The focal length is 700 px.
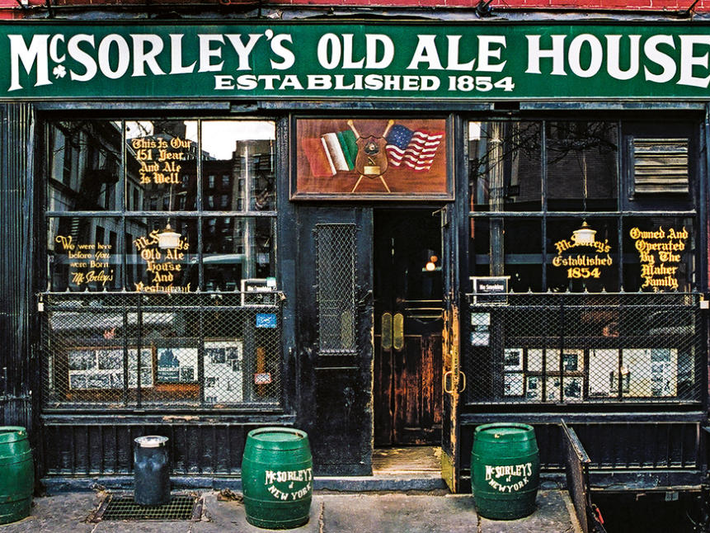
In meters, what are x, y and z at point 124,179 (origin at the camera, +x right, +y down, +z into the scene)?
(-2.26, -0.85, 6.83)

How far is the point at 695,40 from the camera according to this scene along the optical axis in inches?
268

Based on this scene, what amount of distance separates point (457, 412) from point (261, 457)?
1.99m

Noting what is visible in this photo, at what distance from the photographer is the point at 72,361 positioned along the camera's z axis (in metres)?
6.79

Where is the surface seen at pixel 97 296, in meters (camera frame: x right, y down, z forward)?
(-2.50, 0.29, 6.75)

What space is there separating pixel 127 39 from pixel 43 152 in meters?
1.37

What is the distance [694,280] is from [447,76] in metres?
3.17

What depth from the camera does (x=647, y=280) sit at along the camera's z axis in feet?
22.7

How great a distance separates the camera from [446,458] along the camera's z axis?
686cm

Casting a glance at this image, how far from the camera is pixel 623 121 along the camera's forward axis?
697cm

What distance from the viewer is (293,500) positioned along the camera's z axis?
5785 mm

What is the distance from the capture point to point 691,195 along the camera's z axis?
696cm

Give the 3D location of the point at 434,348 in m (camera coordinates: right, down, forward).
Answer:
(0.90, 0.94, 7.97)

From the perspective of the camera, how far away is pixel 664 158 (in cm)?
694

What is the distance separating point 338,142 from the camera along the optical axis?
6.79 metres

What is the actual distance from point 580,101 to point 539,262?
5.32ft

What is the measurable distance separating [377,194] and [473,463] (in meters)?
2.64

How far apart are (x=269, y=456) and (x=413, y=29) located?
13.7 ft
